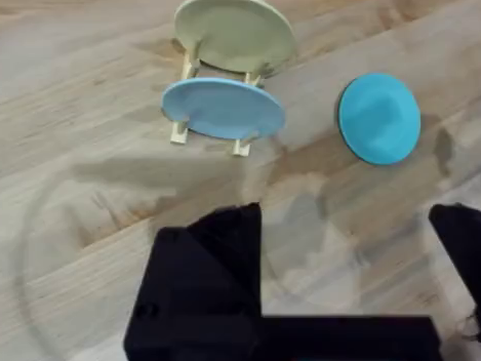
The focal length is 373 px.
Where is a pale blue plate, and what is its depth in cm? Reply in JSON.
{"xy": [225, 108], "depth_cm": 34.3}
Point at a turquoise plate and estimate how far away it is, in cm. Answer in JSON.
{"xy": [380, 119], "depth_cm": 46.5}
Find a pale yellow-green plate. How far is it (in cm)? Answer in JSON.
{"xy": [235, 33], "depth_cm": 34.8}
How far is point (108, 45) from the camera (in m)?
0.384
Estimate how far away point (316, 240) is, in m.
0.437
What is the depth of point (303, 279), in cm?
42.9
